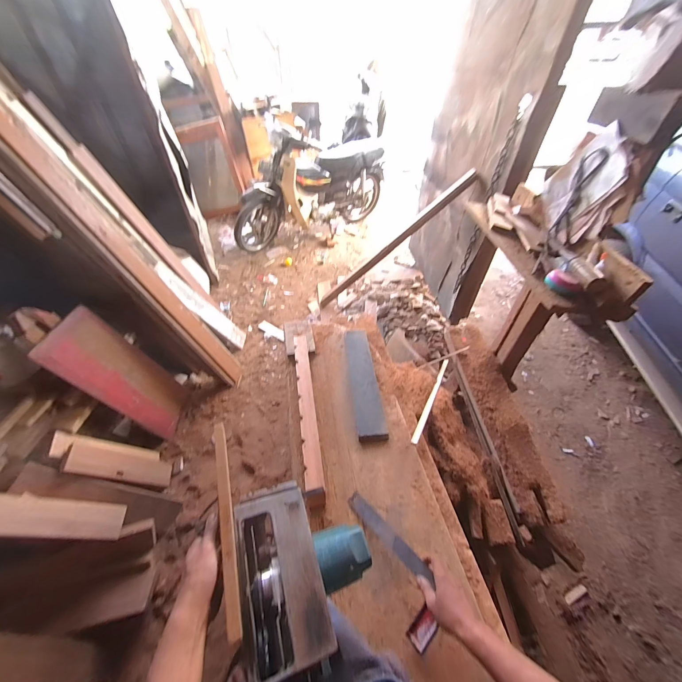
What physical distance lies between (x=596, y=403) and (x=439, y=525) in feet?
5.878

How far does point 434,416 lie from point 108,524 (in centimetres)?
126.6

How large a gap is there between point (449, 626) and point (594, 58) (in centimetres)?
213.8

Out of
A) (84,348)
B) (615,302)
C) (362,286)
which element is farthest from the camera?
(362,286)

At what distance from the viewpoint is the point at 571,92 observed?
1385 millimetres

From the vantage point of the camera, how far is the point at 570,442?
66.35 inches

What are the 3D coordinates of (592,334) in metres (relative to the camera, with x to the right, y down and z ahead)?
(1.901, -0.049, 2.185)

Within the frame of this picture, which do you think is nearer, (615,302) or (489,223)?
(615,302)

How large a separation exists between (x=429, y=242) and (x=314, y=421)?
1961 millimetres

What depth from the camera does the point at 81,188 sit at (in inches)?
47.99

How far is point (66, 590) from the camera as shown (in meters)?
0.990

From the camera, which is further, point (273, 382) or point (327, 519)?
point (273, 382)

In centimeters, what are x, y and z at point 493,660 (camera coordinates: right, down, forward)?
(23.6, 49.3, 44.6)

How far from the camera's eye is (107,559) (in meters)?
1.073

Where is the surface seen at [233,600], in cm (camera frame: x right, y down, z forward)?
(-15.3, 37.0, 41.1)

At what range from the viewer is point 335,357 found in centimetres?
118.1

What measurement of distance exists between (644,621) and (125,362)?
2.487m

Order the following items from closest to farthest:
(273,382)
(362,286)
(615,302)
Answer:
(615,302)
(273,382)
(362,286)

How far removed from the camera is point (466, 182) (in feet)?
5.264

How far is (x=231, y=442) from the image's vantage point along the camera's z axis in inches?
60.28

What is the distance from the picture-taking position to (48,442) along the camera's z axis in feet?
3.810

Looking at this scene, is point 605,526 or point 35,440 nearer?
point 35,440

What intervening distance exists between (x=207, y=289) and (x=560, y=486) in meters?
2.833
